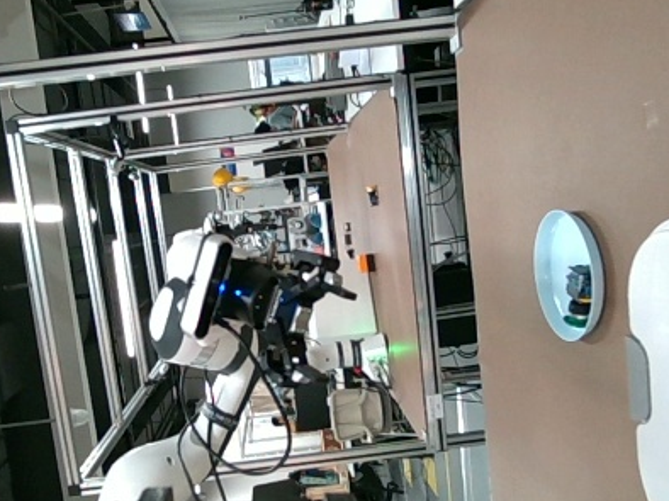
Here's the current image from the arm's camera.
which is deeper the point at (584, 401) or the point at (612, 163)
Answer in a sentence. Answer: The point at (584, 401) is farther.
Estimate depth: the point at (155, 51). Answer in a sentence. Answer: It's roughly 128.8 centimeters from the lens.
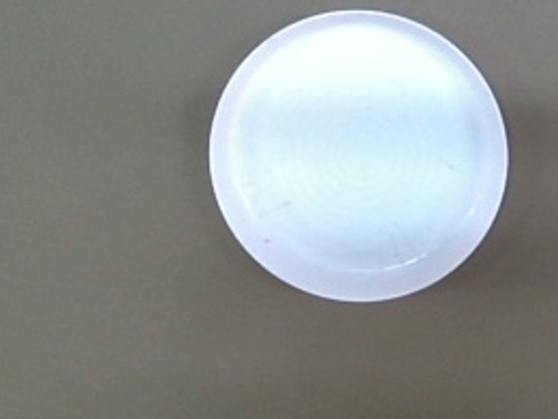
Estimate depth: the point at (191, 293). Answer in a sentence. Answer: It's roughly 57.3 centimeters from the lens.
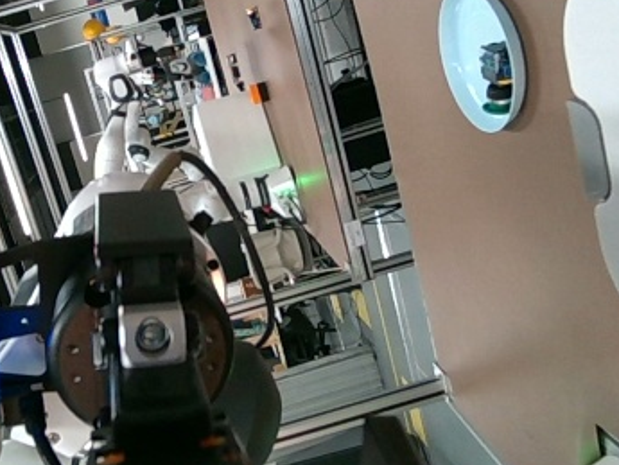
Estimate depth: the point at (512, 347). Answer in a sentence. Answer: It's roughly 109.5 centimeters from the lens.
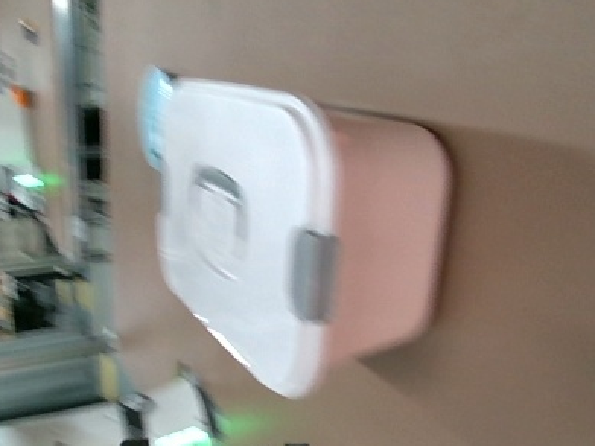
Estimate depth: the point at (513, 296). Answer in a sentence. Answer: It's roughly 44.5 centimeters from the lens.
